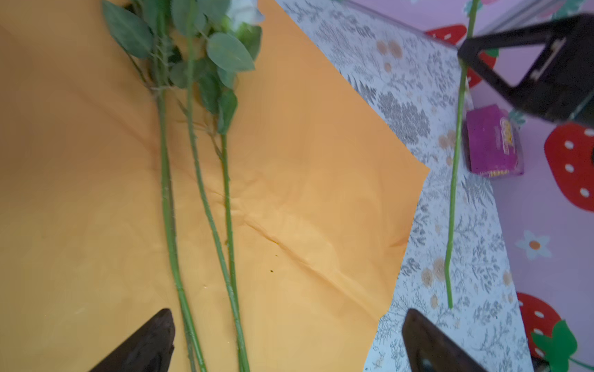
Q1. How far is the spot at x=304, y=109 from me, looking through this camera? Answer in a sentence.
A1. The depth at the spot at x=304, y=109 is 13.5 inches.

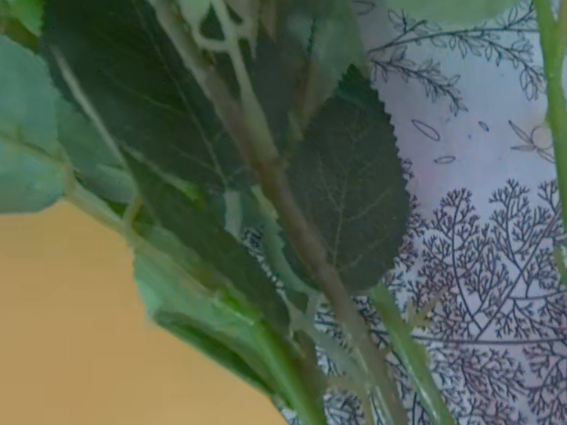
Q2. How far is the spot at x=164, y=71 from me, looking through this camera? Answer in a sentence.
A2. The depth at the spot at x=164, y=71 is 5.0 inches.

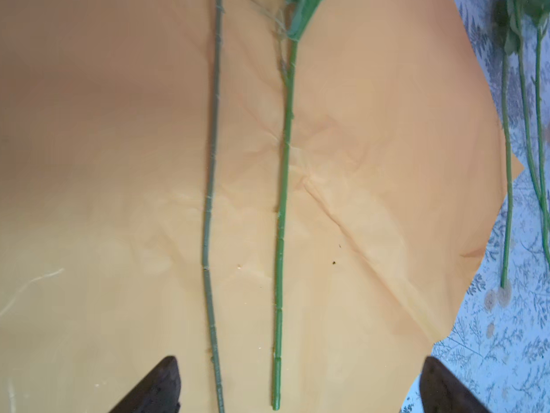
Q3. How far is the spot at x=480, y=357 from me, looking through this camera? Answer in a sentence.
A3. The depth at the spot at x=480, y=357 is 14.4 inches.

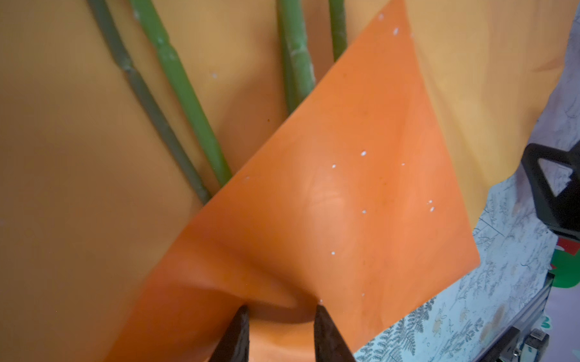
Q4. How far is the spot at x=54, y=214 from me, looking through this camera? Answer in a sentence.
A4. The depth at the spot at x=54, y=214 is 2.2 inches.

